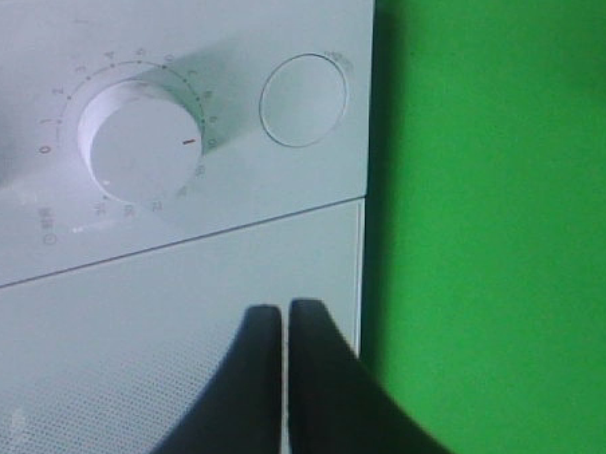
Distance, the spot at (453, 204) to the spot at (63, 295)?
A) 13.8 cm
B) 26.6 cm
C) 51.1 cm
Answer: A
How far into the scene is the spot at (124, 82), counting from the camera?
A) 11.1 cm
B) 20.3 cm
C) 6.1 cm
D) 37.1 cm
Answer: B
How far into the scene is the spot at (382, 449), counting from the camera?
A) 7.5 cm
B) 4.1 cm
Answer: A
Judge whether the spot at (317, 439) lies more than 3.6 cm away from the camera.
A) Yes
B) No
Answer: A
